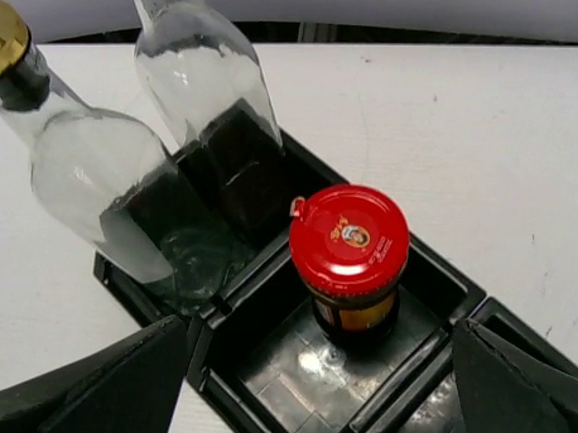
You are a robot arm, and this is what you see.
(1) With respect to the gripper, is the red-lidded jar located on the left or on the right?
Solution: Right.
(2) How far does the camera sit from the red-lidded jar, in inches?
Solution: About 10.6 inches.
